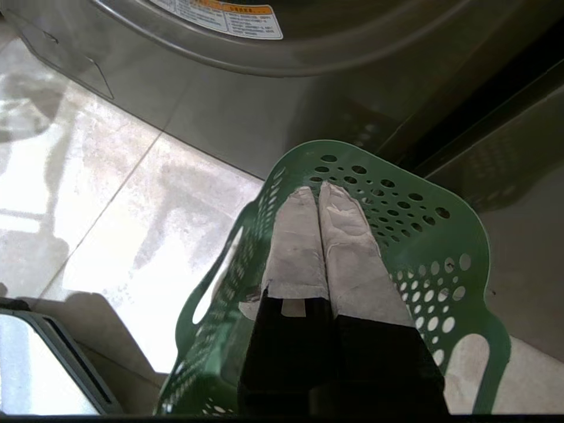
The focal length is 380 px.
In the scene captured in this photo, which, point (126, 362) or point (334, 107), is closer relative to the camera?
point (334, 107)

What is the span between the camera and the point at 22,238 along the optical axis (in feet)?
2.095

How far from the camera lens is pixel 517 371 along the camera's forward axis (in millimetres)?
725

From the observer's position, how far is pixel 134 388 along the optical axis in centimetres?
60.9

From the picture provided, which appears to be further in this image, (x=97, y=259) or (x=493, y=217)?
(x=97, y=259)

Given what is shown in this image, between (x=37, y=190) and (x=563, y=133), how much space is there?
75.0 cm

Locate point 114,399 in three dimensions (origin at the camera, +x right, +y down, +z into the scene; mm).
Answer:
(-194, 218, 439)

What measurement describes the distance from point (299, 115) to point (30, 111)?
0.531m

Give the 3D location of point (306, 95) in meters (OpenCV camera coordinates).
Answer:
(0.028, -0.134, 0.439)

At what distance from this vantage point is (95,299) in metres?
0.633

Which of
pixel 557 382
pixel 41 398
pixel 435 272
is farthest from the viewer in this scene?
pixel 557 382

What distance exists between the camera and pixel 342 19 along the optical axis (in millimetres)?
361

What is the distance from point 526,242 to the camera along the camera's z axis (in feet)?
1.513

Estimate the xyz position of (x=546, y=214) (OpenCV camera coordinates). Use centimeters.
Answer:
(28.5, 0.4, 40.3)

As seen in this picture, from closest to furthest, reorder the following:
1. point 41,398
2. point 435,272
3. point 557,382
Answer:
1. point 41,398
2. point 435,272
3. point 557,382

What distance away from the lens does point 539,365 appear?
0.734 meters

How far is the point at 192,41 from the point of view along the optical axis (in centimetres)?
44.6

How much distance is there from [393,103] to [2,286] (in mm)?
655

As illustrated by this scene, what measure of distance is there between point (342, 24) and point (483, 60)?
0.131 m

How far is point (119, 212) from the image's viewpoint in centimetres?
67.6

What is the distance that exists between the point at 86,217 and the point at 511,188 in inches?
25.38

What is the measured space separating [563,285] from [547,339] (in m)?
0.247

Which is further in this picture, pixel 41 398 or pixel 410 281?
pixel 410 281
